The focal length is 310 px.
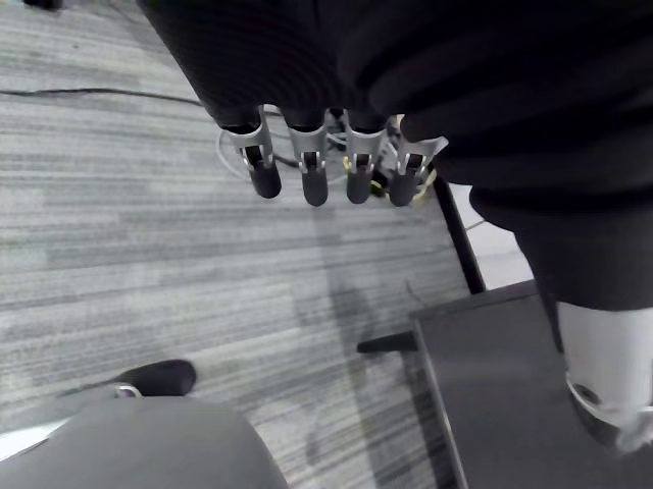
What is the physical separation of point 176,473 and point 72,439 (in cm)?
7.3

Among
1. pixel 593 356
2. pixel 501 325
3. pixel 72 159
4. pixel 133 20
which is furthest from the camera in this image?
pixel 133 20

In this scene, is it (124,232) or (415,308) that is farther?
(415,308)

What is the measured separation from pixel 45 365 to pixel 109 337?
87 mm

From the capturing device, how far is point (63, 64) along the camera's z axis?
2.005ft

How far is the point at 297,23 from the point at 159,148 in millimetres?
712

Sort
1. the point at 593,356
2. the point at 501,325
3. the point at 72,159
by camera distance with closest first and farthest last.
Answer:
the point at 593,356 → the point at 501,325 → the point at 72,159

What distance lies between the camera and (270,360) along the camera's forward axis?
2.031ft

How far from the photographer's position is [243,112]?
103 mm

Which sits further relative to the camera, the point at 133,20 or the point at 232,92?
the point at 133,20

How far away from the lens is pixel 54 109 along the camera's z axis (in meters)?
0.581

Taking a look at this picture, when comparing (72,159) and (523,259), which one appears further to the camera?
(523,259)

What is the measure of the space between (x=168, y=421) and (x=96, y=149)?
0.608 metres

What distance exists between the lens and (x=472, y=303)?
0.439 metres

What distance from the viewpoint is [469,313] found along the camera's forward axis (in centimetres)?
44.0

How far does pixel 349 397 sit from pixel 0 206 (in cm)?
71.9

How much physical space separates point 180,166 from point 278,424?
559mm

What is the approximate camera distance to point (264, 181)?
0.523 ft

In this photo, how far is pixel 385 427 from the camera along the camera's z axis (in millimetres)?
683

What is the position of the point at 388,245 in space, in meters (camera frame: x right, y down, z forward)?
(0.146, -0.026, 0.852)

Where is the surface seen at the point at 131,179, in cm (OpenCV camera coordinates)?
(-39.9, -14.6, 60.6)

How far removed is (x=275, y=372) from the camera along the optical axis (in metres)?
0.617

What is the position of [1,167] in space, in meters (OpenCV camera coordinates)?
(-0.567, -0.148, 0.518)
